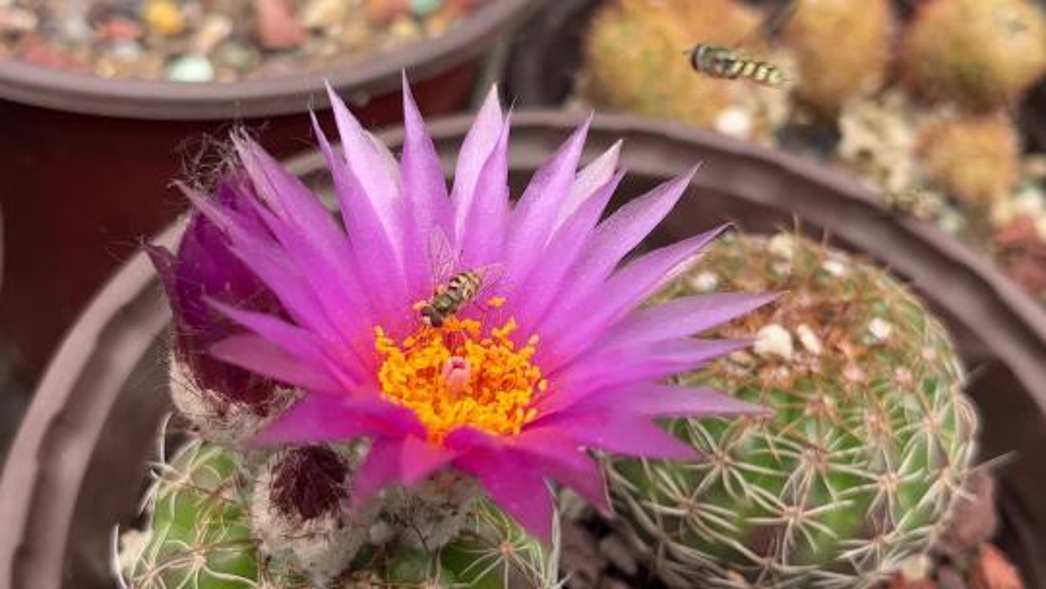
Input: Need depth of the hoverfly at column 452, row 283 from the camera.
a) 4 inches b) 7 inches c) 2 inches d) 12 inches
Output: b)
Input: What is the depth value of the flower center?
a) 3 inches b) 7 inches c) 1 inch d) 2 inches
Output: b)
